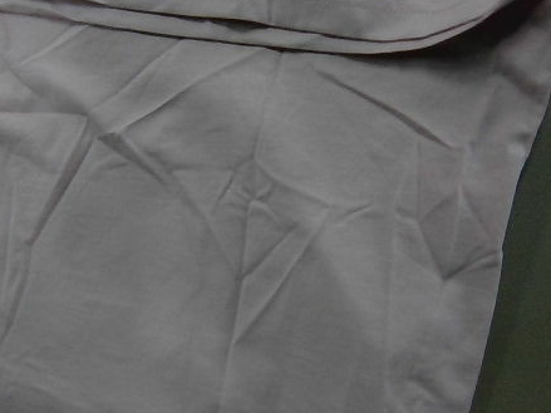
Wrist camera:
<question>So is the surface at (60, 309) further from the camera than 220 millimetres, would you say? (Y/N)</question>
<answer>Y</answer>
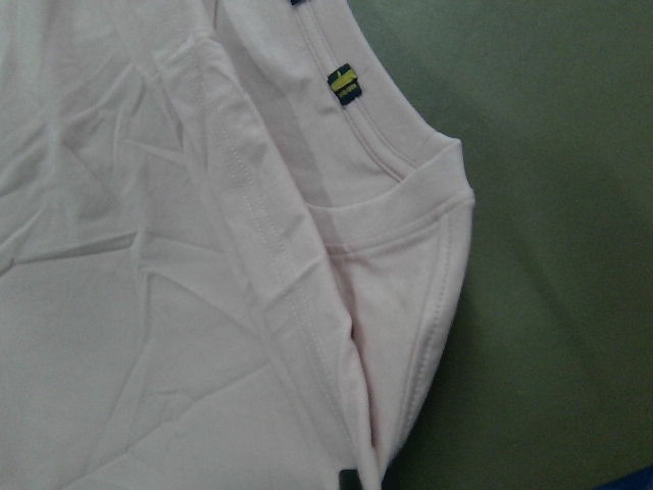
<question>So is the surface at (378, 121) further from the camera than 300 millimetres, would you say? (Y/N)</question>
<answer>N</answer>
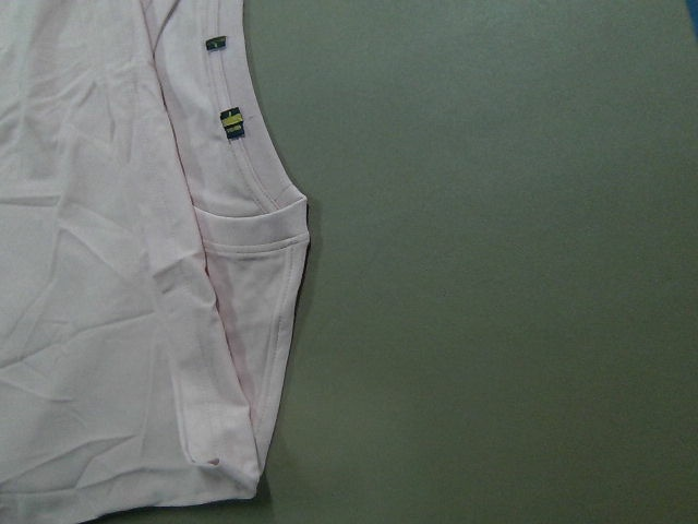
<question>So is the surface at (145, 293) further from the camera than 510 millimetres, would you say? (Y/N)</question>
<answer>N</answer>
